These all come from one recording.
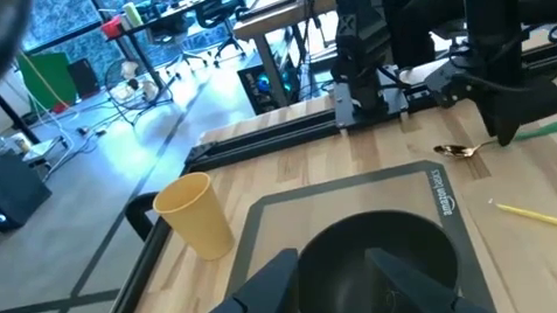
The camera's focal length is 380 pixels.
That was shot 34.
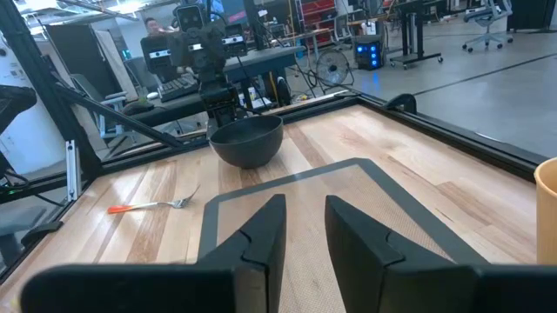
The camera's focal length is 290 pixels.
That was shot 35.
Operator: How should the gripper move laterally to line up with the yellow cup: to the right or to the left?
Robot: right
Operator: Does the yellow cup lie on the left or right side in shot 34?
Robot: left
